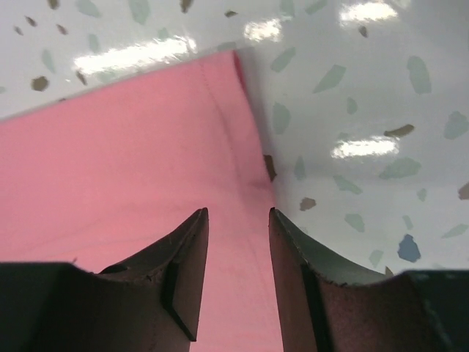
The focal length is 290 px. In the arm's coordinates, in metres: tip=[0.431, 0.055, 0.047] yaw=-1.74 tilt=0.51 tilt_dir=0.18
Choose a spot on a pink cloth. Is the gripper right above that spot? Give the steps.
Pink cloth: at (106, 168)
Where the gripper would land: (249, 186)
Error right in the image: about -0.099 m
Error up in the image: about 0.005 m
Image right, in the arm's axes = (cos(yaw), sin(yaw)) = (cos(-1.74), sin(-1.74)) = (-0.168, -0.986)
Image up, in the arm's axes = (-sin(yaw), cos(yaw)) = (0.986, -0.168)
Move = error right * image right + error up * image up = -0.099 * (-0.168, -0.986) + 0.005 * (0.986, -0.168) = (0.022, 0.097) m
New position = tip + move = (0.431, 0.055) + (0.022, 0.097) = (0.453, 0.152) m
Distance to move = sqrt(0.022^2 + 0.097^2) = 0.099 m
Lined up (within 0.02 m)? 0.099 >= 0.02, so no
